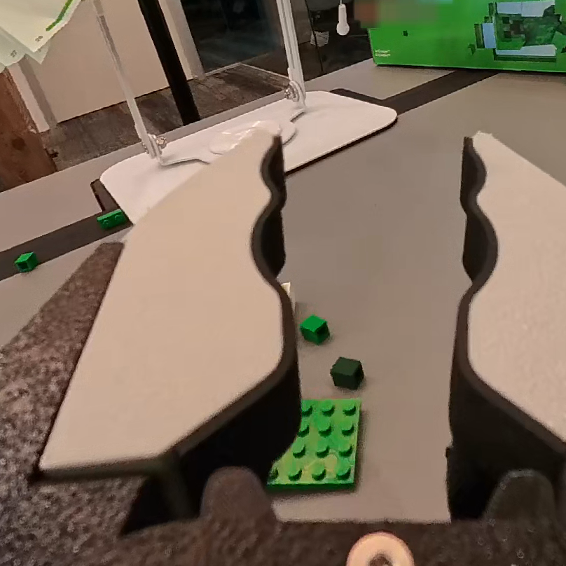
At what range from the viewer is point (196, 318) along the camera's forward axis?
0.08 m

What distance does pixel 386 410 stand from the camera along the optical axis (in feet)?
0.71

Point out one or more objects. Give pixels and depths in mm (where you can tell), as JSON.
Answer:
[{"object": "small green square plate", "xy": [320, 445], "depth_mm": 206}, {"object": "white stand", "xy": [233, 132]}, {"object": "grey table", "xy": [466, 110], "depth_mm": 425}, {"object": "green box", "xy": [509, 23], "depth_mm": 436}]

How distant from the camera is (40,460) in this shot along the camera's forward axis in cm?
7.2

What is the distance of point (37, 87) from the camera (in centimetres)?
348.4

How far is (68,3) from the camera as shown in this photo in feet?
1.00
